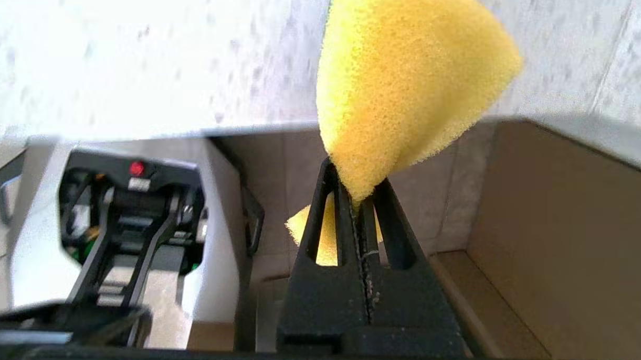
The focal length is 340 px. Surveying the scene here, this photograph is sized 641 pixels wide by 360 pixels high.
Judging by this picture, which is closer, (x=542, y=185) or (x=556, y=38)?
(x=556, y=38)

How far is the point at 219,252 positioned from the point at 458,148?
78.9 cm

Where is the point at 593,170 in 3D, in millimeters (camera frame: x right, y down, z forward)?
(617, -21, 759)

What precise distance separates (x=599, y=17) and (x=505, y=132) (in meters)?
1.00

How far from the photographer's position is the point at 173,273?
3.271 ft

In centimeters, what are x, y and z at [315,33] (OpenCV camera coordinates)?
(-0.2, -5.3, 12.2)

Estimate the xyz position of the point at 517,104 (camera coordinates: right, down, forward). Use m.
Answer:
(0.082, -0.032, 0.140)

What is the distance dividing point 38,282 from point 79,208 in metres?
0.21

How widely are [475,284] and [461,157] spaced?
441 millimetres

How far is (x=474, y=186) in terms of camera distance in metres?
1.15

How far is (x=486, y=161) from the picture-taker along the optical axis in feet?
3.65

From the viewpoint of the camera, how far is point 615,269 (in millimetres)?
733

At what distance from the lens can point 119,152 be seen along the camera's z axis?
72.0cm

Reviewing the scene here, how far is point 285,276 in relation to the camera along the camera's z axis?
1213 mm

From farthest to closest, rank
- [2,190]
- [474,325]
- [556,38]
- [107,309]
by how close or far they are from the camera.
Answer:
1. [474,325]
2. [2,190]
3. [107,309]
4. [556,38]

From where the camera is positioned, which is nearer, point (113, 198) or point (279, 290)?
point (113, 198)

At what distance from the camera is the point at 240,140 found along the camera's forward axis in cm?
101.0

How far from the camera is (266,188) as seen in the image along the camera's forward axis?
108.8 cm

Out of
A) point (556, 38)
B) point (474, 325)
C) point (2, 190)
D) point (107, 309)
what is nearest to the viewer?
point (556, 38)

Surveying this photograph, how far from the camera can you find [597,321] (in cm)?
78.7

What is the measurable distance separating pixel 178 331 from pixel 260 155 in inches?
22.17

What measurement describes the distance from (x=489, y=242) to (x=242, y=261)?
0.81 m

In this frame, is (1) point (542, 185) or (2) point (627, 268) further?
(1) point (542, 185)
